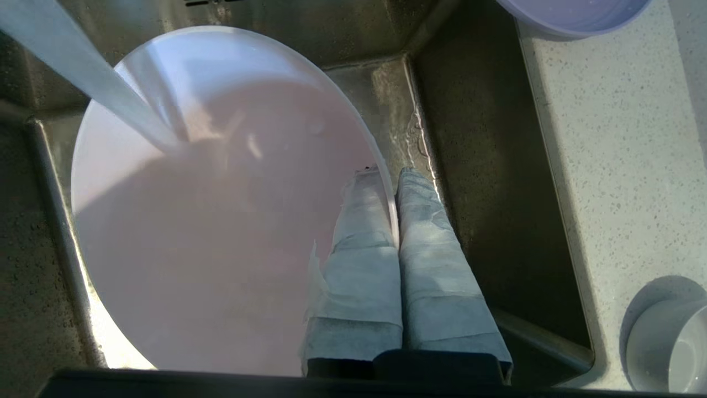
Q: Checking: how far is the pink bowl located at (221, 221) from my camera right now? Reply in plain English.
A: The pink bowl located at (221, 221) sits about 17.5 cm away.
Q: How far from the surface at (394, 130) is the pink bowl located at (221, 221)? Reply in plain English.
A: Looks like 37.7 cm.
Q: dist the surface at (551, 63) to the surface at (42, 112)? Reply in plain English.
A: They're about 56.6 cm apart.
